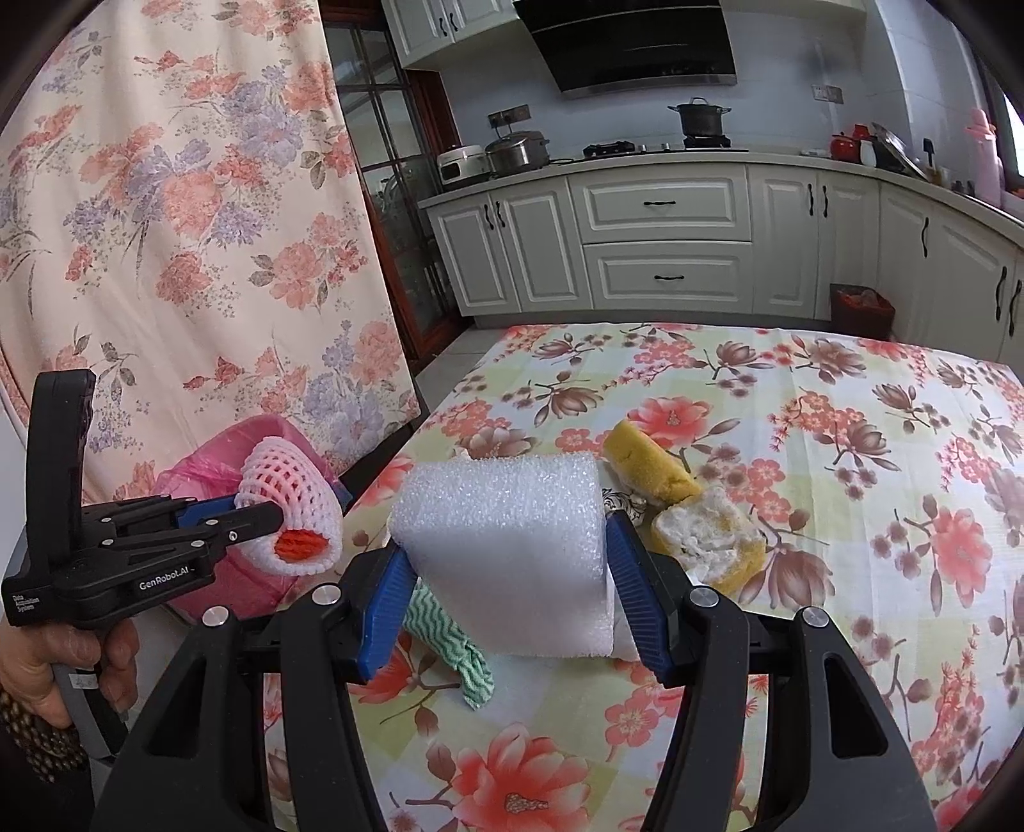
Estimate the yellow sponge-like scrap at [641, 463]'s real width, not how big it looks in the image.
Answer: 3.1 centimetres.
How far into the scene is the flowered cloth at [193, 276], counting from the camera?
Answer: 37.8 centimetres.
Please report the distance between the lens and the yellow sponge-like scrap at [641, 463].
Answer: 22.6 centimetres.
